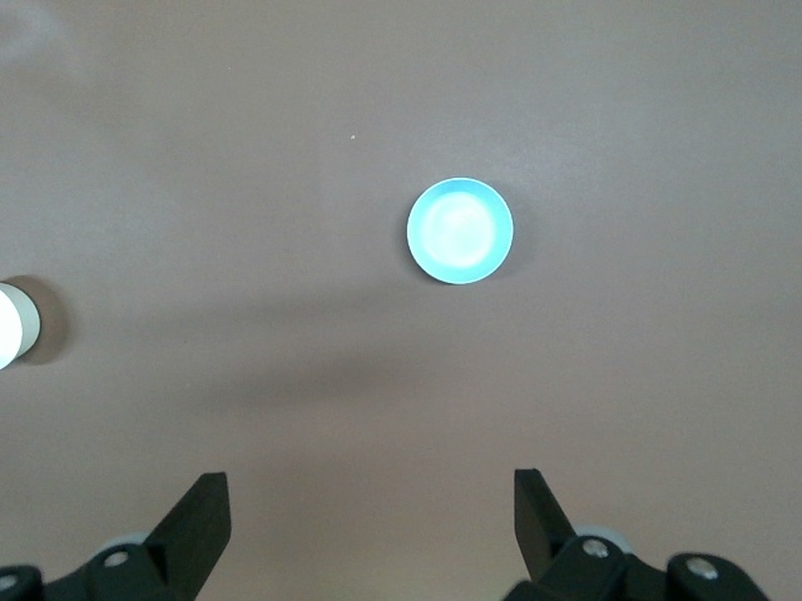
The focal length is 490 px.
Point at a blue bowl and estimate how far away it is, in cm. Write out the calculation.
Position in the image: (460, 231)
Edges: (406, 231), (513, 231)
Apparent size = 513 − 406 = 107 px
Physical size ≈ 12.6 cm
Depth = focal length × physical size / apparent size = 490 × 12.6 / 107 = 57.7 cm
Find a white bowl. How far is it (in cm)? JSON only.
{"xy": [15, 323], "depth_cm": 57.5}
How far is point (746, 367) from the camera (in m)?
0.606
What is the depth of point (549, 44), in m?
0.557
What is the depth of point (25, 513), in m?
0.685
